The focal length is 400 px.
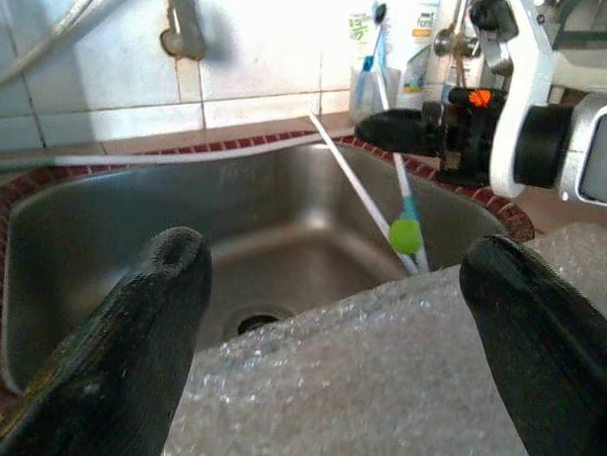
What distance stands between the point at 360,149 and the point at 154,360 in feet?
1.567

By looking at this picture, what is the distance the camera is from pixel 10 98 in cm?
42.2

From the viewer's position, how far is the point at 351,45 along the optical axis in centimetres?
53.8

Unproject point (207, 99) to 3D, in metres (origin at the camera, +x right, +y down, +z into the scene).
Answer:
(-0.128, -0.171, 0.533)

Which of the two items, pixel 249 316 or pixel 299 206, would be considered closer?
pixel 249 316

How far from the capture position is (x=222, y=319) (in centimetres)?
45.6

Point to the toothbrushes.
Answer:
[405, 235]

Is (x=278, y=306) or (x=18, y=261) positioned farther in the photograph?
(x=278, y=306)

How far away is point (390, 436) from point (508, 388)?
0.262 ft

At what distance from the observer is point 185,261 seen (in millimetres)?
85

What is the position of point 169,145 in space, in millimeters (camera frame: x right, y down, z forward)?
(-160, -98, 480)

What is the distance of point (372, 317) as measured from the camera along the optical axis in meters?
0.197

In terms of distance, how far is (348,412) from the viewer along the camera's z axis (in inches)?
6.03

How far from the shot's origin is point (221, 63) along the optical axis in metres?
0.524

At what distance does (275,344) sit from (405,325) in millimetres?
64

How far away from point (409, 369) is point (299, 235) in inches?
16.24

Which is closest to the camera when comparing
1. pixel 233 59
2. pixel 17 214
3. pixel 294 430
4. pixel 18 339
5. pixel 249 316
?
pixel 294 430

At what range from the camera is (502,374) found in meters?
0.082
